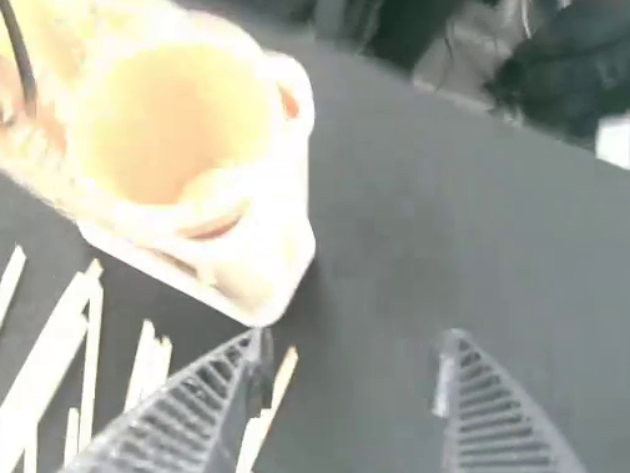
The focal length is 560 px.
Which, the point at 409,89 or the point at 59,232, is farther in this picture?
the point at 409,89

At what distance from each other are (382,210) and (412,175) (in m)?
0.04

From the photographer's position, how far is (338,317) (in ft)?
1.11

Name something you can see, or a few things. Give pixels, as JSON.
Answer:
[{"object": "basket", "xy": [252, 258]}]

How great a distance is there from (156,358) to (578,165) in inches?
12.27

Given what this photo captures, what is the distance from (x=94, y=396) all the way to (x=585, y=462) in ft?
0.90

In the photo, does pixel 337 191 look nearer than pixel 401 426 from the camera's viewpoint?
No

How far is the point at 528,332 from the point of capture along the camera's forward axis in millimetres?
346

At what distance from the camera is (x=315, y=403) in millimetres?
315

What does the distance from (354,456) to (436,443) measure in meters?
0.05

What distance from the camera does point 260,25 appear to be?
0.44 m

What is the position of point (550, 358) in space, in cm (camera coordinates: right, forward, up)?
(14.1, 34.0, -7.3)

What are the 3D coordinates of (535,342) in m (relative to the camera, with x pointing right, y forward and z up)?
(0.133, 0.344, -0.064)

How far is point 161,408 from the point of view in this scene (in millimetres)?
99

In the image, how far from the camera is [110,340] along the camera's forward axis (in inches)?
12.58

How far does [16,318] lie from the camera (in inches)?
12.60

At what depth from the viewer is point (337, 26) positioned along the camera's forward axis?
723 millimetres
